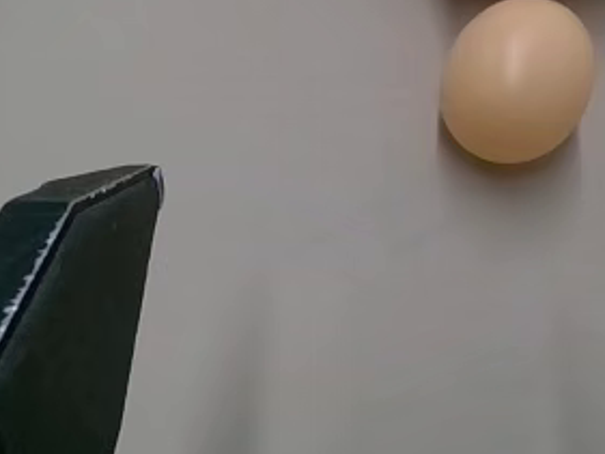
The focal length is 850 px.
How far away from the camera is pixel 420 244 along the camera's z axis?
0.709ft

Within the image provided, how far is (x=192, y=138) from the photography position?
0.729ft

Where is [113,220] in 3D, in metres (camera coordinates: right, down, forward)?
(-0.018, -0.001, 0.085)

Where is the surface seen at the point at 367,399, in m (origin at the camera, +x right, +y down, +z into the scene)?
(0.015, 0.039, 0.198)

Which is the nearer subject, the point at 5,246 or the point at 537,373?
the point at 5,246

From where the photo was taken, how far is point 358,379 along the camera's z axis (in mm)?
200

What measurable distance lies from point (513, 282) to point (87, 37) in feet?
0.429

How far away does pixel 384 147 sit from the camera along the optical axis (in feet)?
0.746

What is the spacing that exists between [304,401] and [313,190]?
54 millimetres

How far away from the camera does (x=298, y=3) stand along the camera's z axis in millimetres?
246

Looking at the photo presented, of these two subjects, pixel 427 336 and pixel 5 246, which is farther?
pixel 427 336

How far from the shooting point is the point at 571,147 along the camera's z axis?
0.765 feet

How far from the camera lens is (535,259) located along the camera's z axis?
217 mm

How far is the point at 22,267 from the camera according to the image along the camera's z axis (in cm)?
6.9

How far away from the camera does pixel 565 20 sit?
0.699ft

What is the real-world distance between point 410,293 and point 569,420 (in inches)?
1.87

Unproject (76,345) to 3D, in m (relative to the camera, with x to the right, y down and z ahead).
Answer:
(-0.019, 0.010, 0.074)

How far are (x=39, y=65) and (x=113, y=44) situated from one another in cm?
2.0

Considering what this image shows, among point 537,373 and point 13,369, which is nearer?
point 13,369

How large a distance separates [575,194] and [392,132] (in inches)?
2.06
